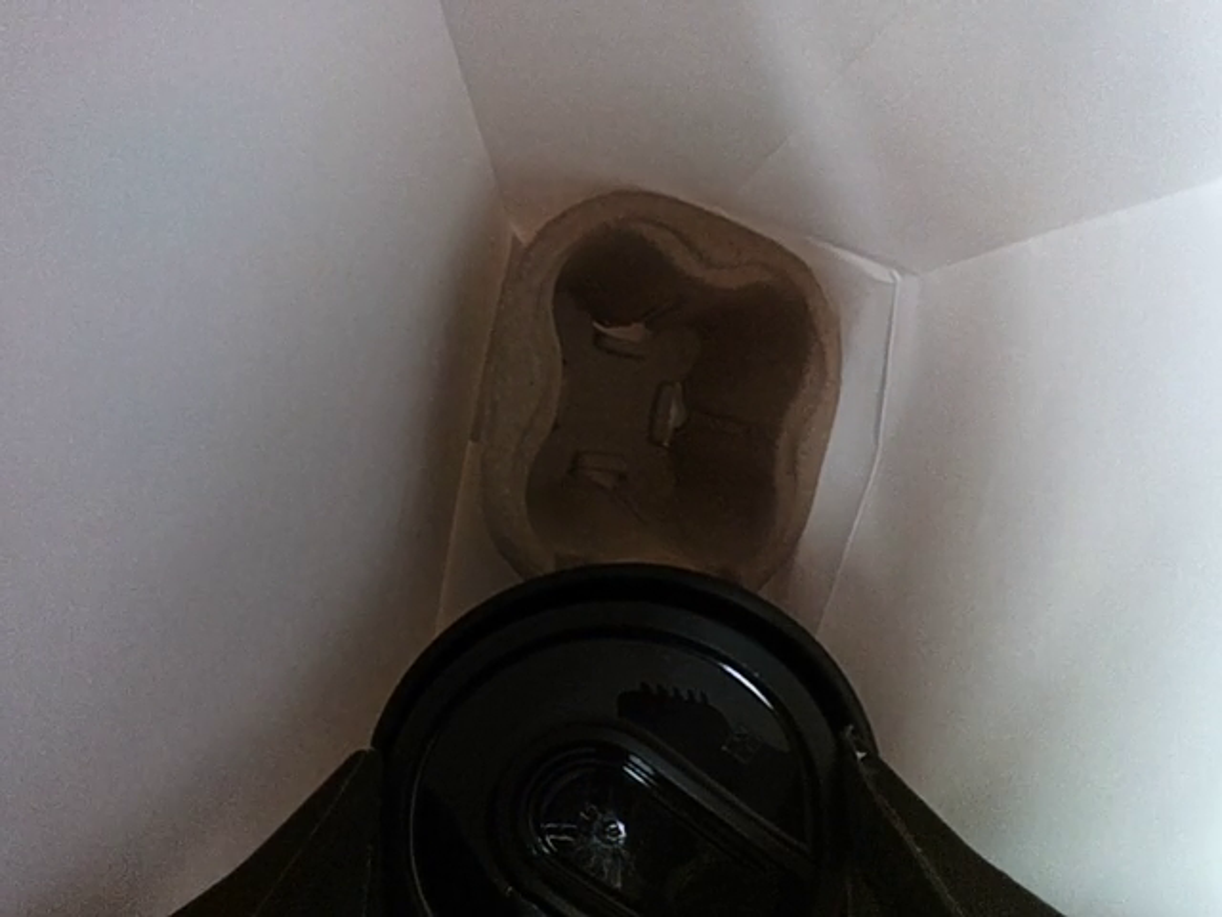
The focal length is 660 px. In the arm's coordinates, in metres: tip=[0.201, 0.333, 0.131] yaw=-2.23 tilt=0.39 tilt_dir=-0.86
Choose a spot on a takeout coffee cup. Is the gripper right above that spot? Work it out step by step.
Takeout coffee cup: at (621, 767)
Spot straight below the gripper: (603, 788)
Offset right in the picture: about 0.001 m
Offset up in the picture: about 0.012 m
Picture right, in the arm's axes = (cos(yaw), sin(yaw)) = (cos(-2.23), sin(-2.23)) = (-0.612, -0.790)
Picture up, in the arm's axes = (-sin(yaw), cos(yaw)) = (0.790, -0.612)
Move = offset right * picture right + offset up * picture up = 0.001 * (-0.612, -0.790) + 0.012 * (0.790, -0.612) = (0.009, -0.008) m
Target = tip + move = (0.201, 0.333) + (0.009, -0.008) = (0.210, 0.325) m
Length of the move = sqrt(0.009^2 + (-0.008)^2) = 0.012 m
Lined up (within 0.02 m)? 0.012 < 0.02, so yes
